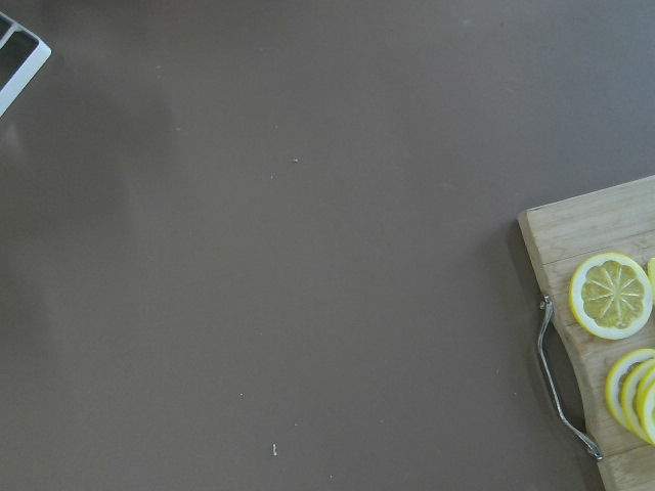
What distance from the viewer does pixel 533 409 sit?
333 millimetres

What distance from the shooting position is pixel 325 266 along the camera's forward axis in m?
0.34

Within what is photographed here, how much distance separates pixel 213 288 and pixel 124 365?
0.263ft

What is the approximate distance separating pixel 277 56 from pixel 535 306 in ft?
0.87

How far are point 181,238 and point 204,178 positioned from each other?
0.05m

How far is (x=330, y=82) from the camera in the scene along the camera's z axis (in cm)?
36.1

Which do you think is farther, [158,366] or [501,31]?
[501,31]

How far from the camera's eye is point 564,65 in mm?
367

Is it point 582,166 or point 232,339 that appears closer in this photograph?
point 232,339

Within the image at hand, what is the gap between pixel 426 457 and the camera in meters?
0.33

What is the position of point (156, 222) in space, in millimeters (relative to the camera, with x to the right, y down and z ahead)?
(-124, -19, 344)

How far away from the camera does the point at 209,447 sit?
32.6 cm

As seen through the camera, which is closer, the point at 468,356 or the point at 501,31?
the point at 468,356

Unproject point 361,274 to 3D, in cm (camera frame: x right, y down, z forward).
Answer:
(2.4, 1.9, 34.3)

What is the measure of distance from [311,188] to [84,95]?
184mm

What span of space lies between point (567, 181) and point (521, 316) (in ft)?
0.35

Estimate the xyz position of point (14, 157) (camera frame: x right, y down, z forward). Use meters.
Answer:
(-0.230, -0.067, 0.348)

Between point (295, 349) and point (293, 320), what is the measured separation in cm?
2.0

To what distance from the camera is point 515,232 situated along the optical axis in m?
0.35

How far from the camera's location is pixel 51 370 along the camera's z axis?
329 millimetres

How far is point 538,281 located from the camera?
34.0cm
